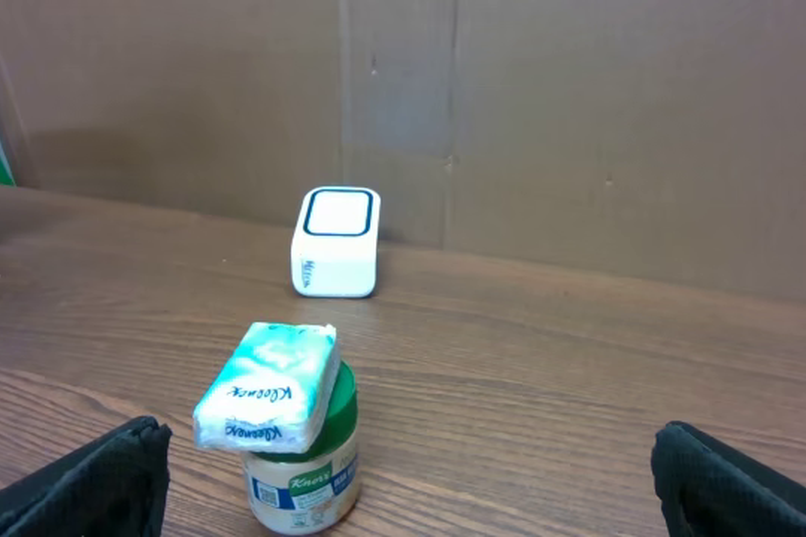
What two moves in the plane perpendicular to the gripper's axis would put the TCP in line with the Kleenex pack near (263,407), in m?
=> The gripper should go 0.070 m left and 0.073 m down.
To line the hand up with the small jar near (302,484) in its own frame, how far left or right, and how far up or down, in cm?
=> To center the small jar near (302,484) on the tool axis, the gripper moves 6.3 cm left and 13.5 cm down.
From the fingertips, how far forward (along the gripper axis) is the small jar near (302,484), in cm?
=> Around 10.8 cm to go.
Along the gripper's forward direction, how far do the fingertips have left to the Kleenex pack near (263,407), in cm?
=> About 9.4 cm along the axis.
